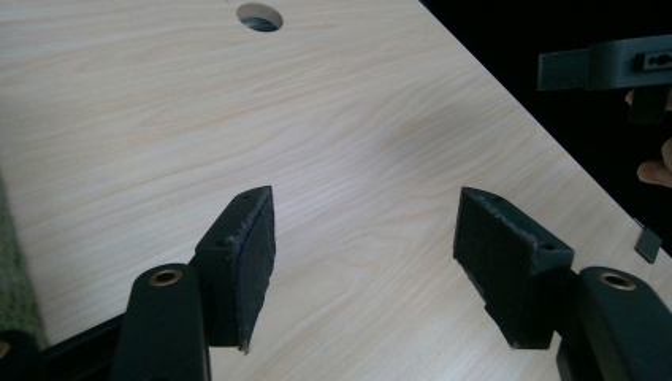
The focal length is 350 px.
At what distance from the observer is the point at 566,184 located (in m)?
0.38

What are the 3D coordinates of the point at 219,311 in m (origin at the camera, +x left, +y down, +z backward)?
(0.024, 0.025, -0.071)

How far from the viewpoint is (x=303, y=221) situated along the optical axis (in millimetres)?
267

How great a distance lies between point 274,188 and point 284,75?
128 millimetres

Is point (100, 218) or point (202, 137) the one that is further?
point (202, 137)

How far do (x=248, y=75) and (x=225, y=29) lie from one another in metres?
0.07

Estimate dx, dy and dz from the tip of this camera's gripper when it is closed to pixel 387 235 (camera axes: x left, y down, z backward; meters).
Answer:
(-0.032, 0.029, -0.169)

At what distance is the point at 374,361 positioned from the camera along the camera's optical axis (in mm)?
232

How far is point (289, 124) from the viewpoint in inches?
12.20

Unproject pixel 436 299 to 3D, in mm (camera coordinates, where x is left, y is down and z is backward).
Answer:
(-78, 84, -268)

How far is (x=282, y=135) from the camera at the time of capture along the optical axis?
0.989 feet

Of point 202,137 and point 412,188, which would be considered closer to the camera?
point 202,137

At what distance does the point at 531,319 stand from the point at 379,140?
0.27 metres

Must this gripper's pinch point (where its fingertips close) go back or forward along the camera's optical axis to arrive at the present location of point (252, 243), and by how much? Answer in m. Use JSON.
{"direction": "back", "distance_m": 0.034}

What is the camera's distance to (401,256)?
0.910 feet

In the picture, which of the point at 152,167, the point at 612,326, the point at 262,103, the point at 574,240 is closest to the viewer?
the point at 612,326

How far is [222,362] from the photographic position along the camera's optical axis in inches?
8.11

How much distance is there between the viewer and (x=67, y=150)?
241 mm

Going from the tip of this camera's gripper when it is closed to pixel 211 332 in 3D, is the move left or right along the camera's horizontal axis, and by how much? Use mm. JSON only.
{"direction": "left", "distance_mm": 36}

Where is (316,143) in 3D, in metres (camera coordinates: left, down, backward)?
(0.018, -0.042, -0.308)

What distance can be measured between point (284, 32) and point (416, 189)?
0.22 m

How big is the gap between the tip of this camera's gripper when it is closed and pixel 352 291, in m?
0.15

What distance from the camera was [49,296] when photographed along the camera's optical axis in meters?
0.20

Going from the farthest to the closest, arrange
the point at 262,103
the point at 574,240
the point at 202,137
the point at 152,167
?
the point at 574,240 > the point at 262,103 > the point at 202,137 > the point at 152,167

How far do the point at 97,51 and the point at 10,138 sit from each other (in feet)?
0.33

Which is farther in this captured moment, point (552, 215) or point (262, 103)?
point (552, 215)
